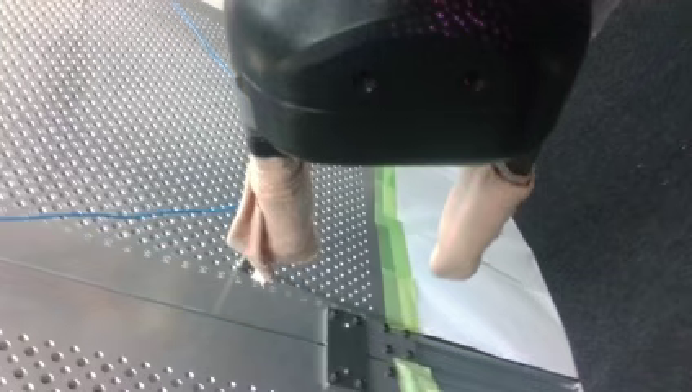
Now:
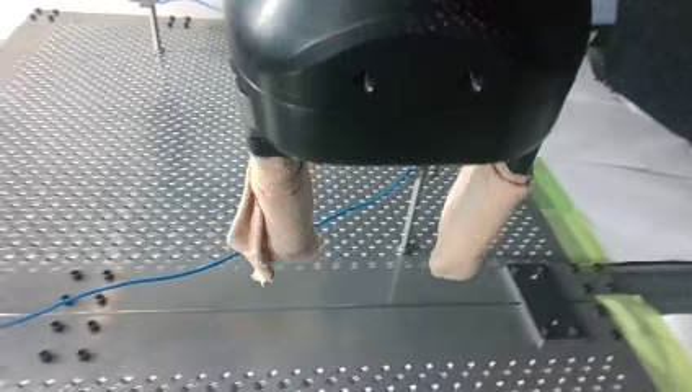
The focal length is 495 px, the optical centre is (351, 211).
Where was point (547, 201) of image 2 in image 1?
[390, 263]
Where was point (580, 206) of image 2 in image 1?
[416, 276]
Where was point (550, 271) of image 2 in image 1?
[365, 325]
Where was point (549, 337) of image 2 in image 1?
[334, 383]
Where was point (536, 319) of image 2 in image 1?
[329, 363]
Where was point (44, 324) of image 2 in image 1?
out of view
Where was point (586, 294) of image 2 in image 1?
[386, 354]
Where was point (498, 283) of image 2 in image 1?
[314, 322]
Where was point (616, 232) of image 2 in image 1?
[436, 308]
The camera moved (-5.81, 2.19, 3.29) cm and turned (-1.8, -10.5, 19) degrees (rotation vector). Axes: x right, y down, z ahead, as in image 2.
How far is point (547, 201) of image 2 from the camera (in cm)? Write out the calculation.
Match in image 1: (390, 263)
Lens distortion: small
Corrected for the turn = (390, 263) rotated by (1.8, 10.5, -19) degrees = (495, 218)
Parallax in x = 495 − 547 = -52 px
Pixels from centre = 495 − 351 = 144 px
Depth = (focal length × move right − pixels from centre × move ahead) ÷ parallax = (495 × (-5.81) − 144 × 3.29) ÷ (-52) = (-2875.95 − 473.76) ÷ (-52) = -3349.71 ÷ (-52) = 64.4 cm
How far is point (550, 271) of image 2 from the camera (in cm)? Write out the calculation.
Match in image 1: (365, 325)
Lens distortion: small
Corrected for the turn = (365, 325) rotated by (1.8, 10.5, -19) degrees = (490, 286)
Parallax in x = 490 − 550 = -60 px
Pixels from centre = 490 − 351 = 139 px
Depth = (focal length × move right − pixels from centre × move ahead) ÷ parallax = (495 × (-5.81) − 139 × 3.29) ÷ (-60) = (-2875.95 − 457.31) ÷ (-60) = -3333.26 ÷ (-60) = 55.6 cm
